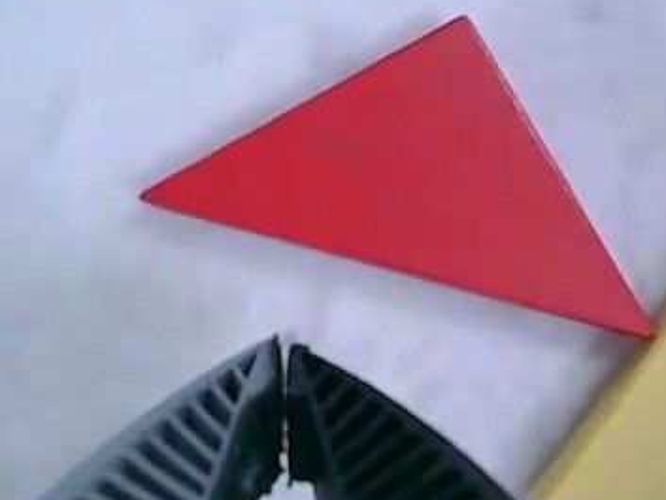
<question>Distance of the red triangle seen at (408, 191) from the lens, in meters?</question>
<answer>0.153</answer>
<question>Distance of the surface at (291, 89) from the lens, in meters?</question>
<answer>0.162</answer>
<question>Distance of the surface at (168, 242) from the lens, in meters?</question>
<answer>0.159</answer>
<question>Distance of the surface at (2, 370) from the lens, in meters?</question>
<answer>0.157</answer>
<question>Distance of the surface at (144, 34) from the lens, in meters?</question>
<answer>0.162</answer>
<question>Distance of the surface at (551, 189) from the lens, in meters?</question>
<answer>0.153</answer>
